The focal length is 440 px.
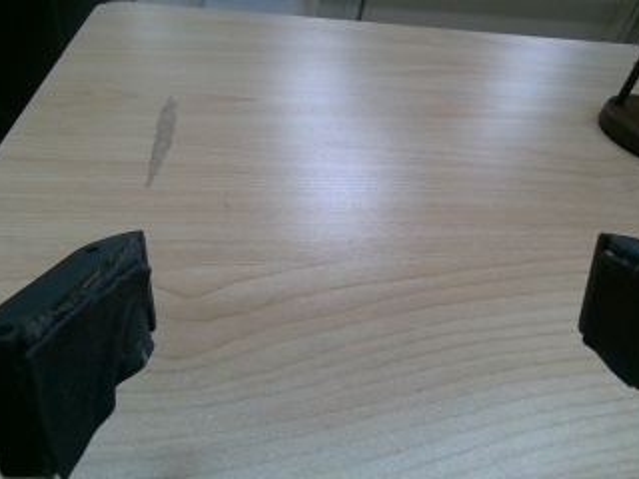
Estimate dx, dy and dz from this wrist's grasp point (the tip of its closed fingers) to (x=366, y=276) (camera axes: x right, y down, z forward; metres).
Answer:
(0.008, 0.013, 0.062)

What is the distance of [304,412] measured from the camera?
0.13 meters

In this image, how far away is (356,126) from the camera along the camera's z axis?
0.27m

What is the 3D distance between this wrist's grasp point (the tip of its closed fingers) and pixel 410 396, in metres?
0.06

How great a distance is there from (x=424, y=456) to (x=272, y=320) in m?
0.06

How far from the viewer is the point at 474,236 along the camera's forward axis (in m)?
0.20

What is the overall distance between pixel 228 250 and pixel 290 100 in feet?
0.48

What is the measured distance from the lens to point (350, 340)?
14.9cm

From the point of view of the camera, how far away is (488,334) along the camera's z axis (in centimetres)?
15.8

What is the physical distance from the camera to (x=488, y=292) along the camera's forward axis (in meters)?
0.17

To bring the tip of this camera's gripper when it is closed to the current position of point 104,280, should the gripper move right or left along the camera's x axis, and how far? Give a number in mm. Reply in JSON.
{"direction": "left", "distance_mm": 45}

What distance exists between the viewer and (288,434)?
12.3 centimetres

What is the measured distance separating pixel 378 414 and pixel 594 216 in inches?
6.73

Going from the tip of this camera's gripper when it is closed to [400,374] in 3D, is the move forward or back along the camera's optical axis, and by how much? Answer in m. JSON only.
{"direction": "forward", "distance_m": 0.030}

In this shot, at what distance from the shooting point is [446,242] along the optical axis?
195 mm

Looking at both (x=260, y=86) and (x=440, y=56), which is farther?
(x=440, y=56)

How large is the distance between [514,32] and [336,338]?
176.4 centimetres

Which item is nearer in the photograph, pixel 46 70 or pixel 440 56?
pixel 440 56

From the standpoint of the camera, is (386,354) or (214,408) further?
(386,354)

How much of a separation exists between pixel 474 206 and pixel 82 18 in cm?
118.3

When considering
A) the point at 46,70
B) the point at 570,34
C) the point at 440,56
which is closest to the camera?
the point at 440,56

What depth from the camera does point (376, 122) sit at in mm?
275

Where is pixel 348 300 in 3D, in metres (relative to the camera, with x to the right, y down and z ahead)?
(0.011, 0.023, 0.162)

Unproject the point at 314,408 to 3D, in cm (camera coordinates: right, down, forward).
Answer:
(-0.1, 5.1, 12.9)

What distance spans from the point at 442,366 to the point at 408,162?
13.0cm

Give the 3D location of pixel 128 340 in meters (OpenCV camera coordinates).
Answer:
(-0.034, 0.018, 0.077)

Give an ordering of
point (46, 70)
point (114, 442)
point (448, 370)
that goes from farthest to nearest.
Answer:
point (46, 70)
point (448, 370)
point (114, 442)
